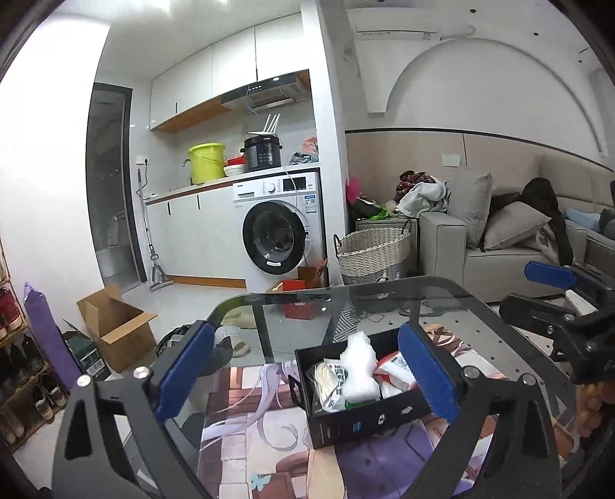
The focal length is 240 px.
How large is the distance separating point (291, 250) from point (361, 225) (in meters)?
0.516

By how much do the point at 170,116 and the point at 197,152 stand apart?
0.754m

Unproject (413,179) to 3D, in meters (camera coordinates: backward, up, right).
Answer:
(-1.598, 0.577, 0.819)

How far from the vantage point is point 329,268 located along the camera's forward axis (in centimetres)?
157.0

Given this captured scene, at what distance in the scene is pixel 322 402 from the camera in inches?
8.93

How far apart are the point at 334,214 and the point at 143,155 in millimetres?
2078

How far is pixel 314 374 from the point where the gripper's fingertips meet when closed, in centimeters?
19.2

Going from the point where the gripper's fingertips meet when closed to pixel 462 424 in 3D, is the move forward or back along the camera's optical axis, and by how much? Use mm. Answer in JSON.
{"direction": "back", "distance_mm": 88}

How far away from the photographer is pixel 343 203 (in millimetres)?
1440

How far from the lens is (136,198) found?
73.68 inches

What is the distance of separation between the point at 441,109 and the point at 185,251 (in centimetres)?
261.4

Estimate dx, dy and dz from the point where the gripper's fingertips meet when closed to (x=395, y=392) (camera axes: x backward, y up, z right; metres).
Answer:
(-0.096, -0.125, 0.104)

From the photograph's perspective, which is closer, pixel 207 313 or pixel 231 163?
pixel 207 313

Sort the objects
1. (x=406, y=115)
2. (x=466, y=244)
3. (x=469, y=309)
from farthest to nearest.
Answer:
(x=406, y=115) → (x=466, y=244) → (x=469, y=309)

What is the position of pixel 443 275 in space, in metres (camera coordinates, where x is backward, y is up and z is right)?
(-1.147, -0.112, 0.763)

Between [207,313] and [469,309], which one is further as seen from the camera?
[207,313]

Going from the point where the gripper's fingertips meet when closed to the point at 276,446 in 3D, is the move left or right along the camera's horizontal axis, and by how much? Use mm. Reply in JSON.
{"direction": "left", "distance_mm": 35}

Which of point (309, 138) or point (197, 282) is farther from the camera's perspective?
point (197, 282)

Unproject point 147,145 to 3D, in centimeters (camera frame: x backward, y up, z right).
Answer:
(-190.2, 117.2, -169.3)

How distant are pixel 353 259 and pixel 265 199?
2.320 feet

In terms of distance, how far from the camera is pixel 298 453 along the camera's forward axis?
20.2cm

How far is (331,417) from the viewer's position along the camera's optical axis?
191 millimetres

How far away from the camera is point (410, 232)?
1481mm

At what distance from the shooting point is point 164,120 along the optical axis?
180.9cm

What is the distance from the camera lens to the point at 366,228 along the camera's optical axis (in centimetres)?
158.5

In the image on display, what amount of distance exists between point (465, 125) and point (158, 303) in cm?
302.9

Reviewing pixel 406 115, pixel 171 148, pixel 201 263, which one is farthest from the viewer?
pixel 171 148
